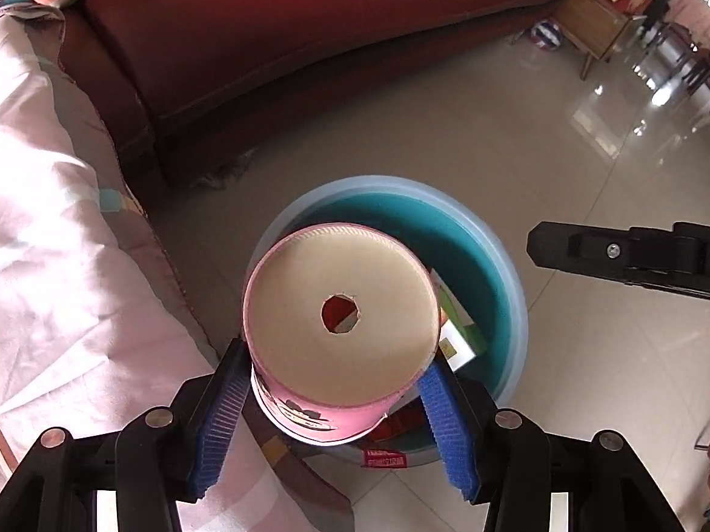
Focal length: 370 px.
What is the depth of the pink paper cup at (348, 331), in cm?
9.7
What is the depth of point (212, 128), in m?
0.539
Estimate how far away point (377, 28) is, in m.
0.567
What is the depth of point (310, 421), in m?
0.099
